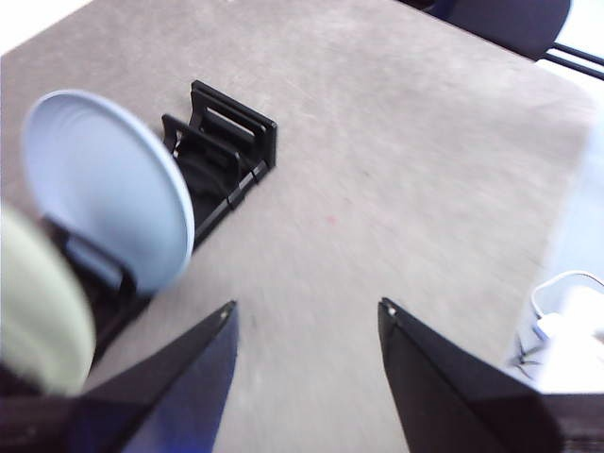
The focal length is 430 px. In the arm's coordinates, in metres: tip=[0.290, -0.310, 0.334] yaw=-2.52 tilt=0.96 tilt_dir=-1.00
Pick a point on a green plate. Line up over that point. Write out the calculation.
Green plate: at (38, 311)
Spot straight below the gripper: (288, 450)
Error right in the image: about -0.215 m
Error up in the image: about 0.094 m
Image right, in the arm's axes = (cos(yaw), sin(yaw)) = (cos(-2.52), sin(-2.52)) = (-0.813, -0.582)
Image up, in the arm's axes = (-sin(yaw), cos(yaw)) = (0.582, -0.813)
Move = error right * image right + error up * image up = -0.215 * (-0.813, -0.582) + 0.094 * (0.582, -0.813) = (0.230, 0.049) m
Target = tip + move = (0.290, -0.310) + (0.230, 0.049) = (0.520, -0.261) m
Length of the move = sqrt(0.230^2 + 0.049^2) = 0.235 m
Lined up before moving (within 0.02 m)? 0.235 >= 0.02, so no
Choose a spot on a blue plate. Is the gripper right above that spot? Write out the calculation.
Blue plate: at (109, 189)
Spot straight below the gripper: (288, 450)
Error right in the image: about -0.176 m
Error up in the image: about 0.208 m
Image right, in the arm's axes = (cos(yaw), sin(yaw)) = (cos(-2.52), sin(-2.52)) = (-0.813, -0.582)
Image up, in the arm's axes = (-sin(yaw), cos(yaw)) = (0.582, -0.813)
Move = error right * image right + error up * image up = -0.176 * (-0.813, -0.582) + 0.208 * (0.582, -0.813) = (0.264, -0.067) m
Target = tip + move = (0.290, -0.310) + (0.264, -0.067) = (0.554, -0.377) m
Length of the move = sqrt(0.264^2 + (-0.067)^2) = 0.272 m
Lined up (within 0.02 m)? 0.272 >= 0.02, so no
